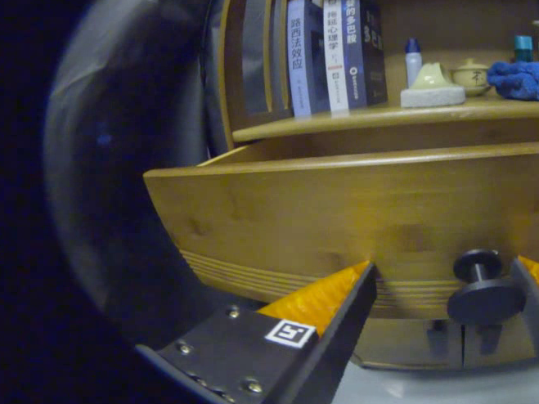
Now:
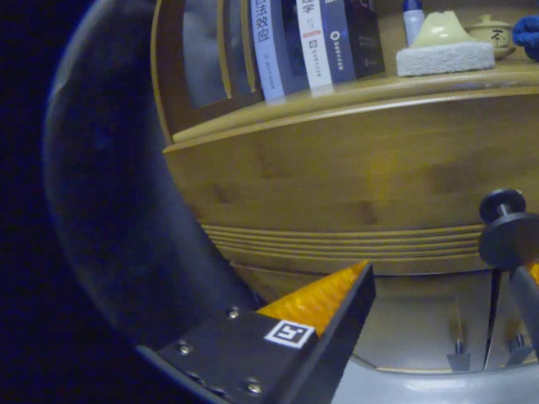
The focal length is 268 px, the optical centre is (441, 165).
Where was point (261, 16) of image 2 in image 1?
[296, 48]
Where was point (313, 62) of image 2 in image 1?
[335, 90]
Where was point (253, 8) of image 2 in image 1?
[289, 39]
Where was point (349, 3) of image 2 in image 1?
[365, 45]
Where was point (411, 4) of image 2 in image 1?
[412, 47]
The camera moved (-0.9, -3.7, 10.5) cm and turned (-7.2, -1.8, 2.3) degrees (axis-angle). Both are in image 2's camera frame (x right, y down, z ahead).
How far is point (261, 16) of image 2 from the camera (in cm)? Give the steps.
Match in image 1: (296, 48)
Lens distortion: too large to triangulate
Depth by eye: about 23.5 cm
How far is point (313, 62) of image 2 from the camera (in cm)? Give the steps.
Match in image 1: (335, 90)
Lens distortion: too large to triangulate
Depth by eye: about 30.0 cm
